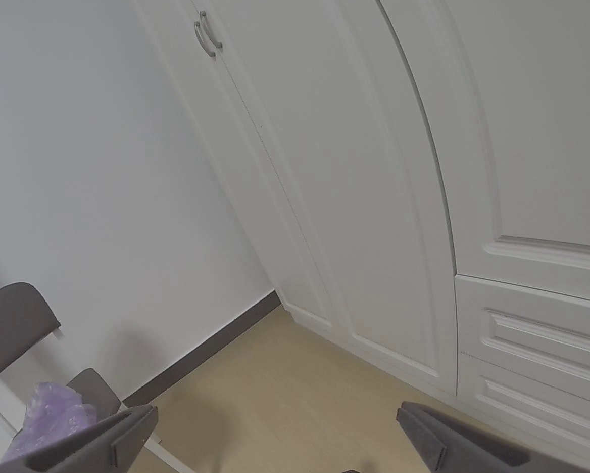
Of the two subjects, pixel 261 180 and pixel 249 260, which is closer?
pixel 261 180

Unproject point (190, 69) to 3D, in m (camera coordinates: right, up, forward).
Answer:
(-0.299, 0.509, 0.693)

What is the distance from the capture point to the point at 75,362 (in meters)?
0.801

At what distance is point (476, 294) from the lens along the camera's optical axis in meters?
0.368

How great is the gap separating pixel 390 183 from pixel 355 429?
0.643 metres

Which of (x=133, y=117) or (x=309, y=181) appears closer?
(x=309, y=181)

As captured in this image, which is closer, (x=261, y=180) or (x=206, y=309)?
(x=261, y=180)

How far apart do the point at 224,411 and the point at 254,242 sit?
662 mm

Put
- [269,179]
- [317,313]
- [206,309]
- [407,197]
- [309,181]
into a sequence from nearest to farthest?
[407,197], [309,181], [269,179], [317,313], [206,309]

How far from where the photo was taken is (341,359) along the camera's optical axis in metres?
0.876

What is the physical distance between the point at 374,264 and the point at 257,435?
652 millimetres

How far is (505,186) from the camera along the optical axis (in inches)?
10.87

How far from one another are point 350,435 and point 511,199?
0.679 meters

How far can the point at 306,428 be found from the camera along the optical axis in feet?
2.156

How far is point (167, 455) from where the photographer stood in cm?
46.1

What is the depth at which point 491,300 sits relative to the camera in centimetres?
34.7

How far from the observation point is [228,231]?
121.0 cm

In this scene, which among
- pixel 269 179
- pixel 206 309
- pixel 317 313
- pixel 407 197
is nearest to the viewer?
pixel 407 197

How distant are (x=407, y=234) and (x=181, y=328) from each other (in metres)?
1.056

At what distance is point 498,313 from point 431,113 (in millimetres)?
310

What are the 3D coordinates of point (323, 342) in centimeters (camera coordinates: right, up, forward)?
(12.0, -42.1, 99.6)

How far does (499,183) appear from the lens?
281 mm

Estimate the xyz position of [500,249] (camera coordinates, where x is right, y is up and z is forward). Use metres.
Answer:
(0.284, -0.008, 0.312)
